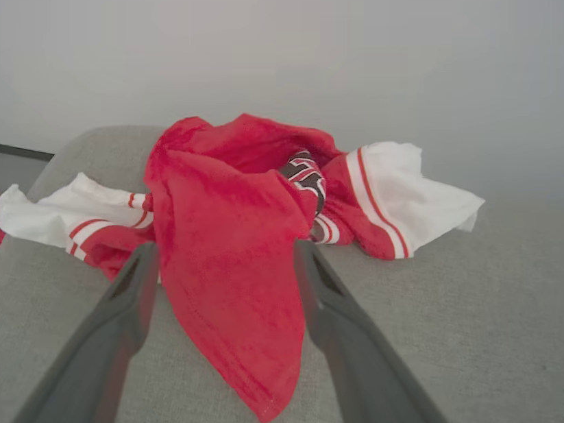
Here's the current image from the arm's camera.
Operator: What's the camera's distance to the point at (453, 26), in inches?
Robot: It's about 14.3in away.
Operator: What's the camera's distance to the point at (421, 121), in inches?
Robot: It's about 19.0in away.
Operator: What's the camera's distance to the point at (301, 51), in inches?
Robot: It's about 15.8in away.
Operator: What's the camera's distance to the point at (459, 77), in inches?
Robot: It's about 16.4in away.
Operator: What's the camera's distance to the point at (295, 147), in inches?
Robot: It's about 11.9in away.
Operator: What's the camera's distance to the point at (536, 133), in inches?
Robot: It's about 19.0in away.
